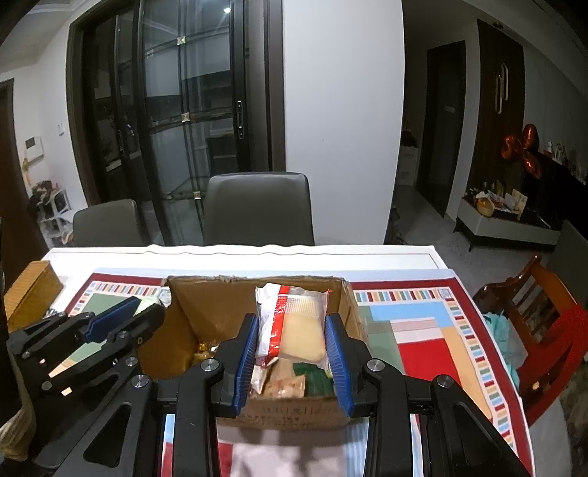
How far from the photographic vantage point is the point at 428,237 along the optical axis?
6.534ft

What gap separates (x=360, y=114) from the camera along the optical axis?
1025 mm

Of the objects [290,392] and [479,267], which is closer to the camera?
[290,392]

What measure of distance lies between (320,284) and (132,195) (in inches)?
69.51

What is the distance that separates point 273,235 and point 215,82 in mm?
945

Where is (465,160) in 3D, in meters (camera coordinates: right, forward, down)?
(1.678, 1.834, -0.796)

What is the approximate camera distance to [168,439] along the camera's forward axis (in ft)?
0.654

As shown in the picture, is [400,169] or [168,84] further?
[400,169]

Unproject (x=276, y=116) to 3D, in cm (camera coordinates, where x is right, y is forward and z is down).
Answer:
(-8.3, 106.8, -59.7)

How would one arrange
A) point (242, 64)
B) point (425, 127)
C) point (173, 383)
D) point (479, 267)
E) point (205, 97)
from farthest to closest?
point (425, 127) → point (479, 267) → point (205, 97) → point (242, 64) → point (173, 383)

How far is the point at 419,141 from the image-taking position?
111.17 inches

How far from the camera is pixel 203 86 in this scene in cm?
106.7

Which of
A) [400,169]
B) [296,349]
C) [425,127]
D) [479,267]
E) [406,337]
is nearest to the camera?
[296,349]

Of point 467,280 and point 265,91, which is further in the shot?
point 467,280

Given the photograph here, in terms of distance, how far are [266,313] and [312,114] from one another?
44.51 inches

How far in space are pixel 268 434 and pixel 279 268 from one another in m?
0.351

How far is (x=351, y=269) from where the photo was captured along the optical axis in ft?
1.717

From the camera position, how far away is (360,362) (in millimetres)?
75

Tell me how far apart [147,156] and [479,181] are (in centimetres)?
277.6

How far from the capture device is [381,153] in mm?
1123

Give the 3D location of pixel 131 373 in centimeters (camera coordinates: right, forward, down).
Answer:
(-7.4, 7.8, 6.0)

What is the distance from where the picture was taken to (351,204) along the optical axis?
1286mm

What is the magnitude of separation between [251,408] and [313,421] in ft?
0.244
